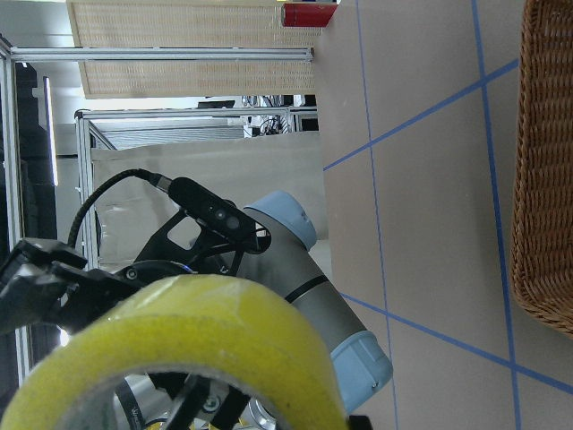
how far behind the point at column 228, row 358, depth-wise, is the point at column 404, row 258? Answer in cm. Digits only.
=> 76.7
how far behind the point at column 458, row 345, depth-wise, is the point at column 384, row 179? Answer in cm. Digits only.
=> 23.2
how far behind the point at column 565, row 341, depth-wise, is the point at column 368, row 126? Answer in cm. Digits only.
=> 50.6
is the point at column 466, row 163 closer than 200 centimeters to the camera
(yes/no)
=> Yes
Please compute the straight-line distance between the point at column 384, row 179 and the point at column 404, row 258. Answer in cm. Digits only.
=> 18.3
